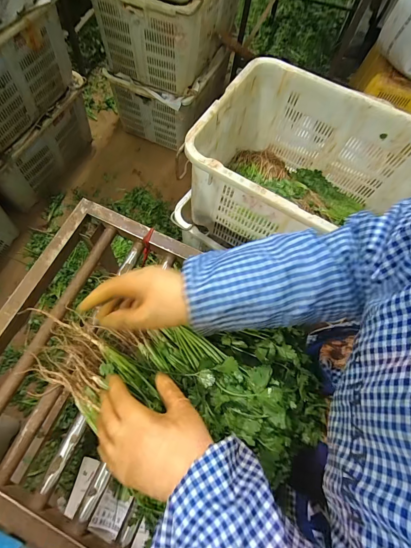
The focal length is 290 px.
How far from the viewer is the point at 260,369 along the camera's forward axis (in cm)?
36.6

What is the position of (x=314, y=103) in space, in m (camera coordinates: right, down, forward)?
(0.334, -0.529, 0.884)

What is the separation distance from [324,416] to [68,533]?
0.352 meters

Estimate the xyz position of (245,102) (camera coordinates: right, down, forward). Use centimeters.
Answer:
(12.8, -55.9, 91.4)

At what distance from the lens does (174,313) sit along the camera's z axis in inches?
12.70

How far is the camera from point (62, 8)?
1500mm

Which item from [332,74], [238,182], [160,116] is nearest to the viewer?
[238,182]

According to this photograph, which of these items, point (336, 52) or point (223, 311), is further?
point (336, 52)

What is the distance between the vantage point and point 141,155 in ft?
5.351

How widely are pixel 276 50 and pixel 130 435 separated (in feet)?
8.013

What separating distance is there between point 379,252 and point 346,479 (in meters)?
0.193

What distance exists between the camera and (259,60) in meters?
0.809

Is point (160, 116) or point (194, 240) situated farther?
point (160, 116)

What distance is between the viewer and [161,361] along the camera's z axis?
1.333 ft

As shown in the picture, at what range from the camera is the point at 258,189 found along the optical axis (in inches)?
25.82

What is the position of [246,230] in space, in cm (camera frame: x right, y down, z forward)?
(11.8, -13.1, 85.7)

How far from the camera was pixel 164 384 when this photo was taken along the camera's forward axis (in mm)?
356

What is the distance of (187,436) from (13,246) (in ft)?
4.443

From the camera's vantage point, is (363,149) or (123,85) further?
(123,85)

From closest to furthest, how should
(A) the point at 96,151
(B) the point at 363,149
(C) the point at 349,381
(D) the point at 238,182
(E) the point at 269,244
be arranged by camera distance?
1. (C) the point at 349,381
2. (E) the point at 269,244
3. (D) the point at 238,182
4. (B) the point at 363,149
5. (A) the point at 96,151

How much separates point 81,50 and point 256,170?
1634 millimetres

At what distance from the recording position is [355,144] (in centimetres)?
93.7

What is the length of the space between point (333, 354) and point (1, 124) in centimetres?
129.0
